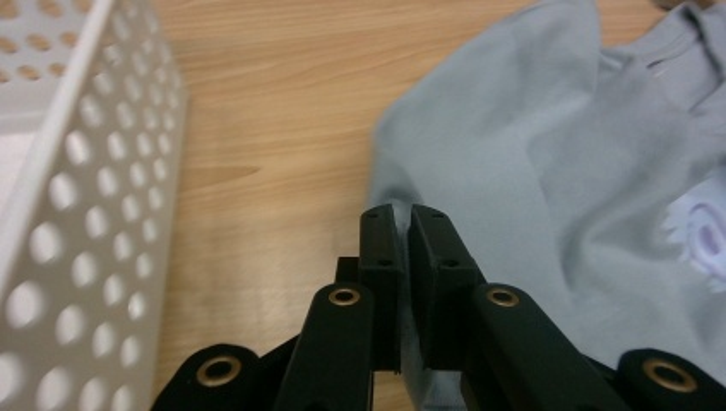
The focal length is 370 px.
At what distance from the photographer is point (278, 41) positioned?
24.3 centimetres

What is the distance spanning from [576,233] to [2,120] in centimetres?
27.6

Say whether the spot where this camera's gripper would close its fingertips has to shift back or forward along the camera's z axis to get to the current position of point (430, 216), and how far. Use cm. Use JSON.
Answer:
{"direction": "back", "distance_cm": 2.4}

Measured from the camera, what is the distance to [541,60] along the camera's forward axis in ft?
0.555

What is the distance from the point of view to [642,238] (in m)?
0.131

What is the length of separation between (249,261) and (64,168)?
83 millimetres

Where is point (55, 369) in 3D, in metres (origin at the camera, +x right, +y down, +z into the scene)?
(-0.062, 0.033, 0.075)

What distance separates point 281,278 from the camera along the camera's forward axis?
6.10 inches

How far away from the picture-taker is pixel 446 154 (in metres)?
0.147

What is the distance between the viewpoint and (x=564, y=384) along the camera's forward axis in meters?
0.049

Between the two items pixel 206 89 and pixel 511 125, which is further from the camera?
pixel 206 89

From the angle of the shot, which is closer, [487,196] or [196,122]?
[487,196]

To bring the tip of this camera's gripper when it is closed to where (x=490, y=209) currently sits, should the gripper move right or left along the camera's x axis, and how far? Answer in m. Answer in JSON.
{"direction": "right", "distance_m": 0.036}

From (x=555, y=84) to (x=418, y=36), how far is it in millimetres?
110

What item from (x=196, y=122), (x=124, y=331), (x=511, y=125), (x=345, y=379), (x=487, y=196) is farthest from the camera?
(x=196, y=122)

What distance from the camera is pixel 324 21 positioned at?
256 mm

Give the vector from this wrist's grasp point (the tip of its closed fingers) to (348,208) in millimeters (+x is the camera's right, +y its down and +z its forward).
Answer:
(-16, -6, 60)

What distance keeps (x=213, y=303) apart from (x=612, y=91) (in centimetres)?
20.1

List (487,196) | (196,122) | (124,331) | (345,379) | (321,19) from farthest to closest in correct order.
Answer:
(321,19), (196,122), (487,196), (124,331), (345,379)

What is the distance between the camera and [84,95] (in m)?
0.096

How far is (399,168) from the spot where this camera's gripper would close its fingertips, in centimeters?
3.2

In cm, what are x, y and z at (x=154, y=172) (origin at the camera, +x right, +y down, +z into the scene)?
(-8.7, -1.4, 15.5)

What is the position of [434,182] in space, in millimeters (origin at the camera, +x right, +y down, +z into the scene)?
(26, -9, 137)

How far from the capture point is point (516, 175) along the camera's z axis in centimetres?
14.2

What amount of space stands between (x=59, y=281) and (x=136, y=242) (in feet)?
0.154

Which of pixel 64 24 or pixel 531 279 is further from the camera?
pixel 64 24

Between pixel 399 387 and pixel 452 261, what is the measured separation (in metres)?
0.079
